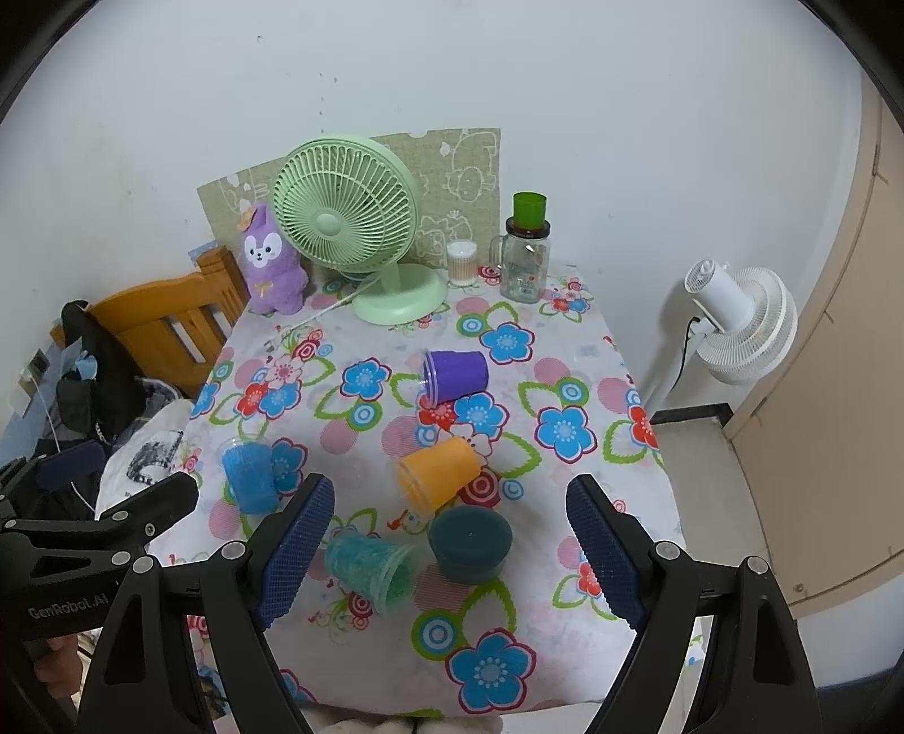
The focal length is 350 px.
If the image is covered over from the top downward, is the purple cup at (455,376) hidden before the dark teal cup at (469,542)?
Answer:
yes
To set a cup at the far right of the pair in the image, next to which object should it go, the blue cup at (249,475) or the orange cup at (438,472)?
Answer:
the orange cup
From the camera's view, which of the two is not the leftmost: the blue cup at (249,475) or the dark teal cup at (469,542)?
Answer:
the dark teal cup
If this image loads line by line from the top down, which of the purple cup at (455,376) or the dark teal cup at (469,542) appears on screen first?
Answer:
the purple cup
